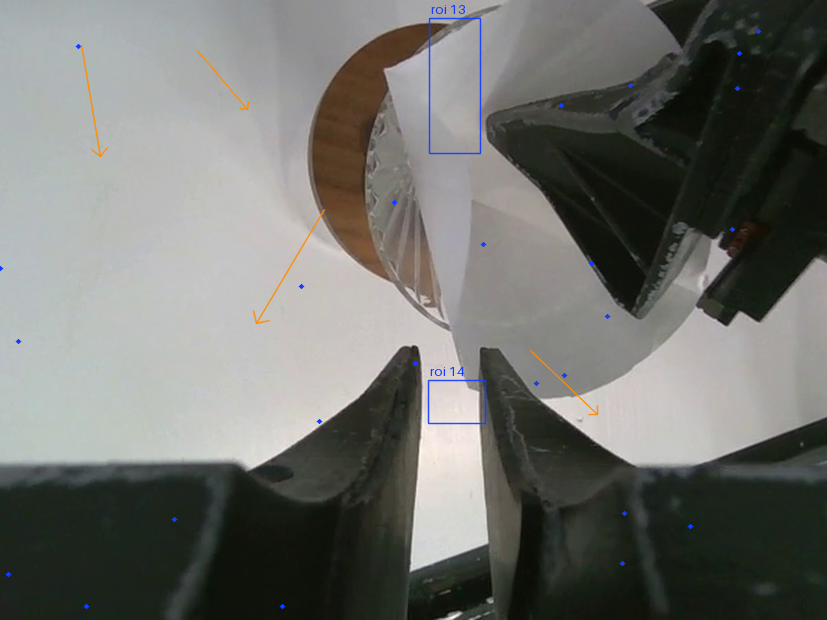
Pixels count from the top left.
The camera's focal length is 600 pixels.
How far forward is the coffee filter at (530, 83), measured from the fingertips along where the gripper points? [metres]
0.086
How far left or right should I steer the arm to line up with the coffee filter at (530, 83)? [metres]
0.025 right
